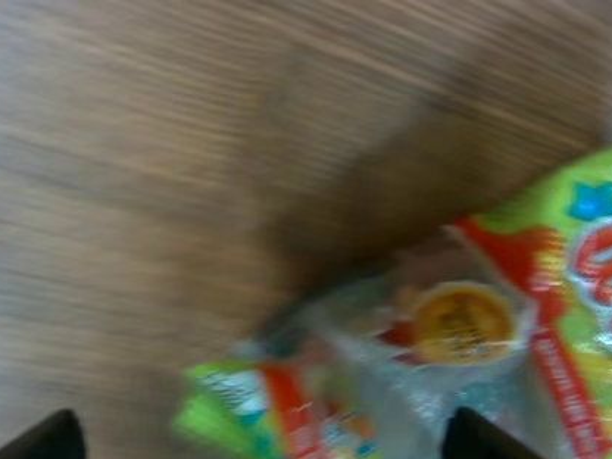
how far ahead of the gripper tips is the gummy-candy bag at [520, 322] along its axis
Something like 0.023 meters.
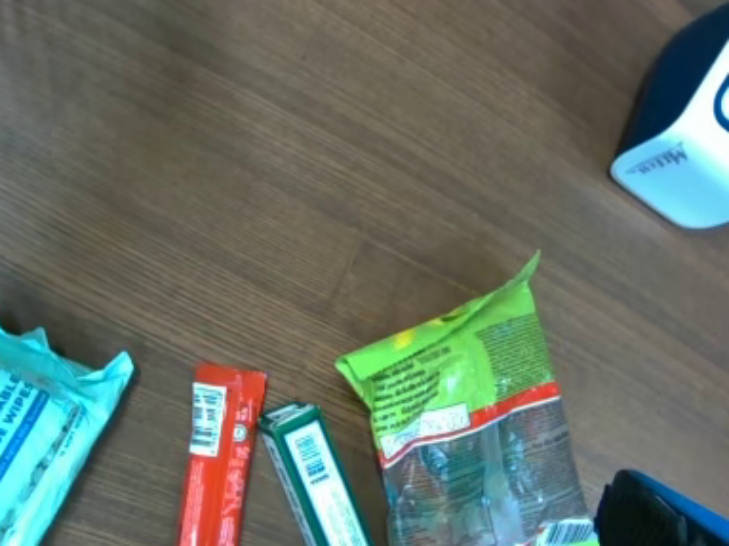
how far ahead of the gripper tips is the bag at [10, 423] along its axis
Something like 0.122 meters.
